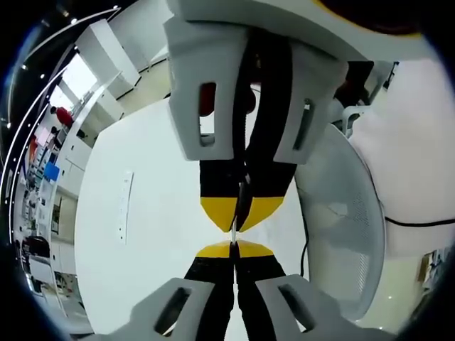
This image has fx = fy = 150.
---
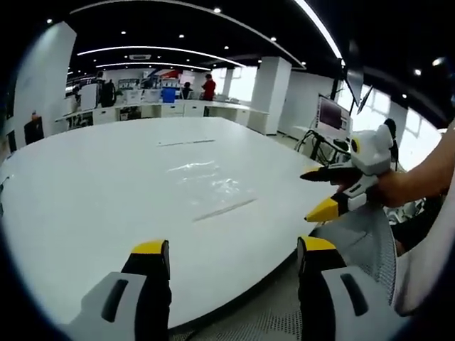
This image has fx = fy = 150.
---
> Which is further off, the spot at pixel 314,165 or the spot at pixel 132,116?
spot at pixel 132,116
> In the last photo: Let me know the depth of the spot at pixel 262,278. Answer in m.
0.189
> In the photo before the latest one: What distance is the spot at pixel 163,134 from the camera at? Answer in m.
0.567
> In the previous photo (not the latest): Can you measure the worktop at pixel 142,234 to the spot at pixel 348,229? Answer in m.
0.574
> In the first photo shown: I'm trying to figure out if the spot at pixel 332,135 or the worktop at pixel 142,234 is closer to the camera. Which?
spot at pixel 332,135
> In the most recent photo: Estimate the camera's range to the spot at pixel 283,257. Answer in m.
0.230
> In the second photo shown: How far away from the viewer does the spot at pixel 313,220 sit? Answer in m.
0.182
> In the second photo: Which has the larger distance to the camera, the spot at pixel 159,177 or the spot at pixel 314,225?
spot at pixel 159,177
